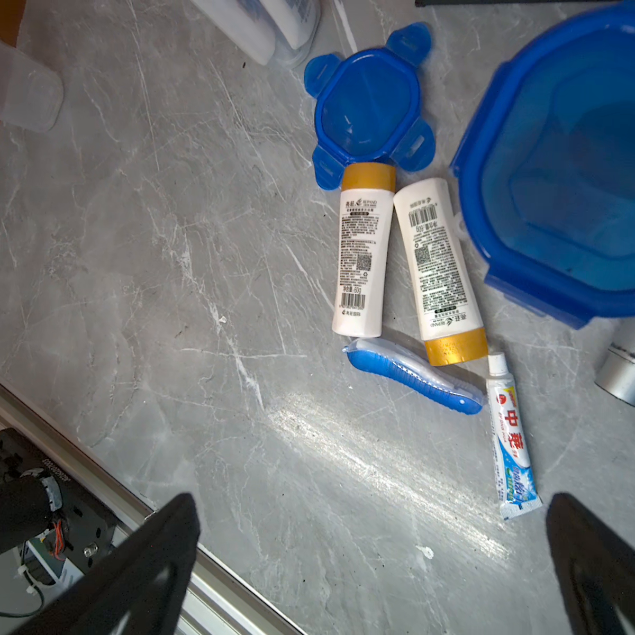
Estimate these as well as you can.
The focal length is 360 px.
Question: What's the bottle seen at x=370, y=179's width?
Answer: 35 mm

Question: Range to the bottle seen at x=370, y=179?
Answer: 259 mm

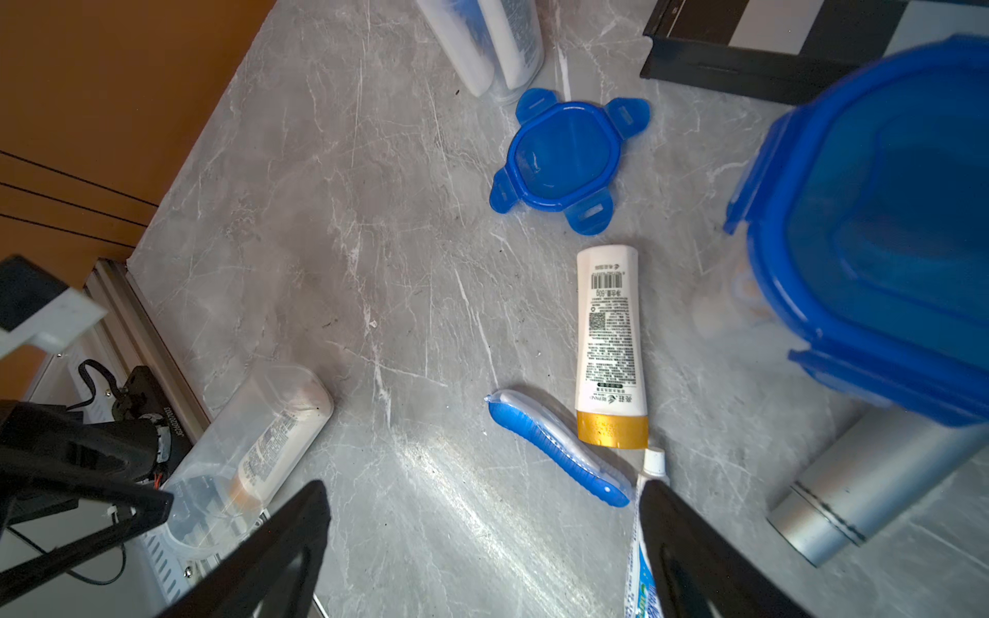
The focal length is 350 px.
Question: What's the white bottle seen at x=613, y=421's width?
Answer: 37 mm

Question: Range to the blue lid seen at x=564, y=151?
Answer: 265 mm

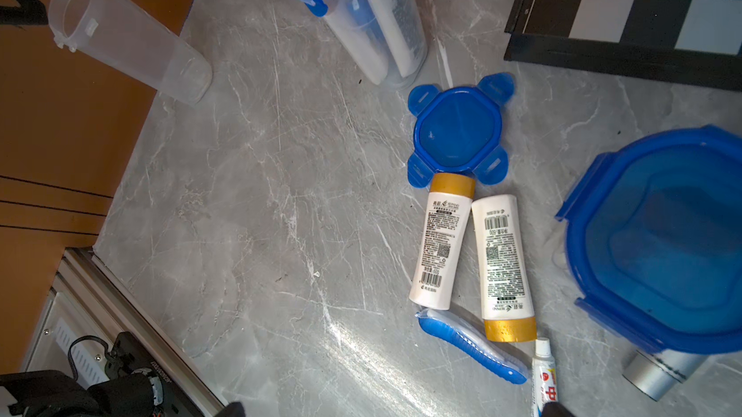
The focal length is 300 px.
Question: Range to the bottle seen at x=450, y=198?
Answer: 279 mm

